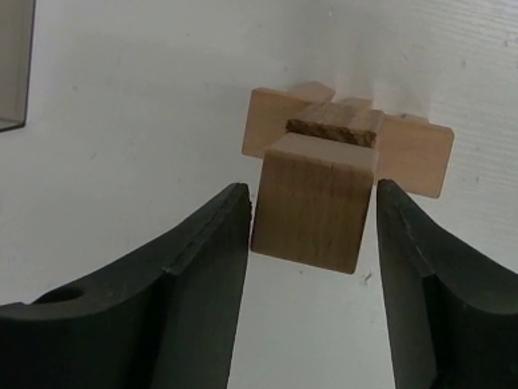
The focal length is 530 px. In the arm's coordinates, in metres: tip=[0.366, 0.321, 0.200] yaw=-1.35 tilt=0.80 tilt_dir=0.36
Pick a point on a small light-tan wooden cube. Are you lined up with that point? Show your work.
Small light-tan wooden cube: pixel (315, 179)
Where the gripper would land if it went straight down: (312, 192)
Error right in the image ≈ 0.003 m
Error up in the image ≈ 0.005 m
Image right, in the arm's axes = (cos(yaw), sin(yaw)) = (cos(-1.35), sin(-1.35)) = (0.219, -0.976)
Image up, in the arm's axes = (-sin(yaw), cos(yaw)) = (0.976, 0.219)
Move = error right × image right + error up × image up = 0.003 × (0.219, -0.976) + 0.005 × (0.976, 0.219) = (0.006, -0.002) m
New position = tip + move = (0.366, 0.321) + (0.006, -0.002) = (0.372, 0.319) m
Length of the move = √(0.006² + (-0.002)²) = 0.006 m
Lined up (within 0.02 m)? 0.006 < 0.02, so yes
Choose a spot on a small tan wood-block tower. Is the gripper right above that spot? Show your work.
Small tan wood-block tower: pixel (323, 150)
Where the gripper would land if it went straight down: (312, 192)
Error right in the image ≈ 0.004 m
Error up in the image ≈ 0.011 m
Image right, in the arm's axes = (cos(yaw), sin(yaw)) = (cos(-1.35), sin(-1.35)) = (0.219, -0.976)
Image up, in the arm's axes = (-sin(yaw), cos(yaw)) = (0.976, 0.219)
Move = error right × image right + error up × image up = 0.004 × (0.219, -0.976) + 0.011 × (0.976, 0.219) = (0.012, -0.001) m
New position = tip + move = (0.366, 0.321) + (0.012, -0.001) = (0.378, 0.320) m
Length of the move = √(0.012² + (-0.001)²) = 0.012 m
Lined up (within 0.02 m)? 0.012 < 0.02, so yes
